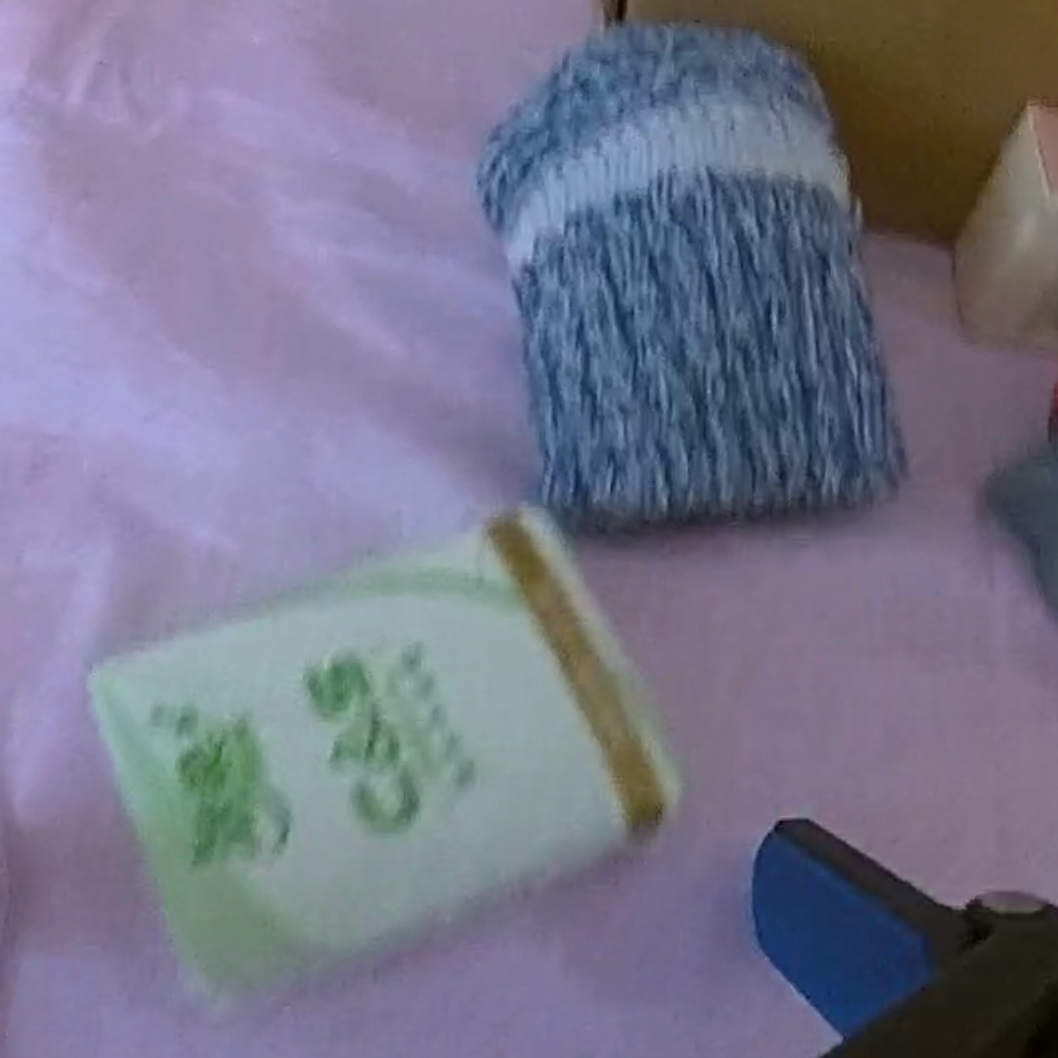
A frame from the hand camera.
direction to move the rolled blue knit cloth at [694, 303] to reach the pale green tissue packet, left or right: left
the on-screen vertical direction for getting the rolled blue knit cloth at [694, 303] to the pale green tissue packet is down
